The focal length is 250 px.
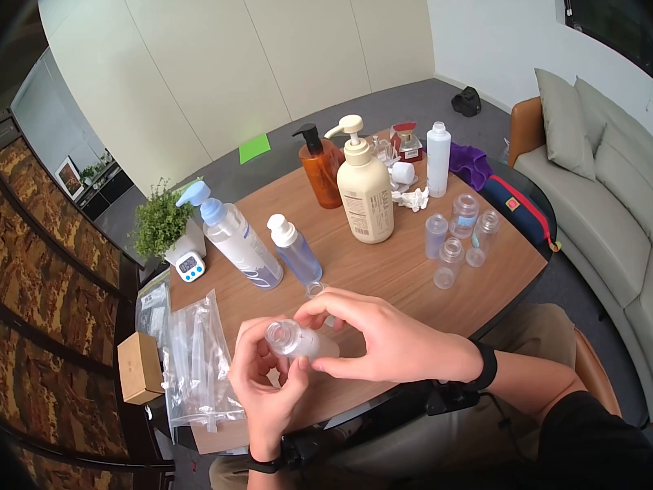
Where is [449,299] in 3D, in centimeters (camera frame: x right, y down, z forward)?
(19.9, 8.9, 36.6)

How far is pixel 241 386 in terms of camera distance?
0.220 meters

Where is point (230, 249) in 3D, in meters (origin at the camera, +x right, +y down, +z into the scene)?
(-0.148, 0.007, 0.366)

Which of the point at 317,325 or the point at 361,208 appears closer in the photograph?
the point at 317,325

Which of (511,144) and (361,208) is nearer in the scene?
(361,208)

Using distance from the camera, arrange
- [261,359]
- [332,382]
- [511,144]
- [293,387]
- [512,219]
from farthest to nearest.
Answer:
[511,144] → [512,219] → [332,382] → [261,359] → [293,387]

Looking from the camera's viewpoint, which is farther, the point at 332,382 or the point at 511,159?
the point at 511,159

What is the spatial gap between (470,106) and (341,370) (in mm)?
2466

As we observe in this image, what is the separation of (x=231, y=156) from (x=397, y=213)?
225.8 cm

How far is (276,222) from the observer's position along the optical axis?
1.125 ft

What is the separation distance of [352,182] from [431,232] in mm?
143

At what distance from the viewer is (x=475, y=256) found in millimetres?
391

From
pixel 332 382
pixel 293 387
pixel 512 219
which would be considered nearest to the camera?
pixel 293 387

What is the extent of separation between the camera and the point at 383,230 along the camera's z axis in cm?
42.8

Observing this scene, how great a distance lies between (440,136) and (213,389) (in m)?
0.620

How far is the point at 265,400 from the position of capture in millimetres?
216

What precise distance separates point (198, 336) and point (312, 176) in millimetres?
404

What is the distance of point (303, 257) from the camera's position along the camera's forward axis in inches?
15.88

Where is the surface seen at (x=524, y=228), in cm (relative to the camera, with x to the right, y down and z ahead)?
(39.8, -3.3, 38.7)

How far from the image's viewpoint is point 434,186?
47.3 centimetres

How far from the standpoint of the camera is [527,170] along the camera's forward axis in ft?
2.642

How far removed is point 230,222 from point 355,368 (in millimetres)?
263

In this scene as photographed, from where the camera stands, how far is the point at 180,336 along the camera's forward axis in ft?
1.450
